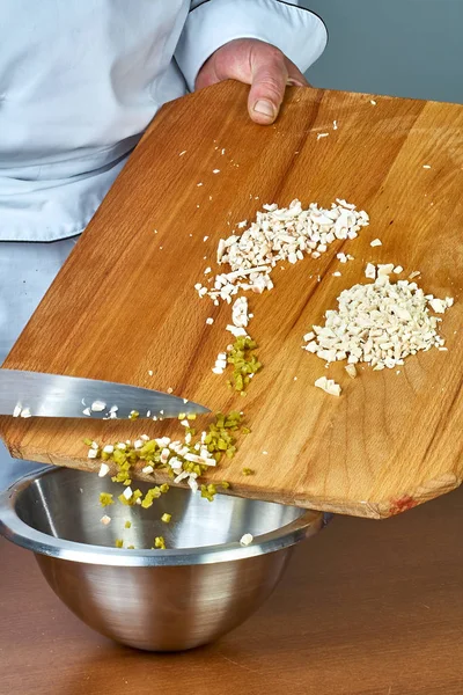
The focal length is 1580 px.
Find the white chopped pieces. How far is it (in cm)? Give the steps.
Location: (280, 243)
Edge pixels: (197, 285), (354, 206)
Size in pixels = √((354 - 197)² + (285 - 206)²) = 176 px
True size ≈ 13.4 cm
Depth = focal length · true size / size in pixels = 1580 · 13.4 / 176 = 120.3 cm
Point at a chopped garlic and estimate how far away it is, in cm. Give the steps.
Location: (379, 323)
Edge pixels: (305, 346), (450, 305)
Size in pixels = √((450 - 305)² + (346 - 305)²) = 151 px
True size ≈ 10.6 cm
Depth = focal length · true size / size in pixels = 1580 · 10.6 / 151 = 110.9 cm
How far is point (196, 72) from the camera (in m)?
1.43
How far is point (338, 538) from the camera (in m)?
1.18
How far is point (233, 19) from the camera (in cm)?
141.4
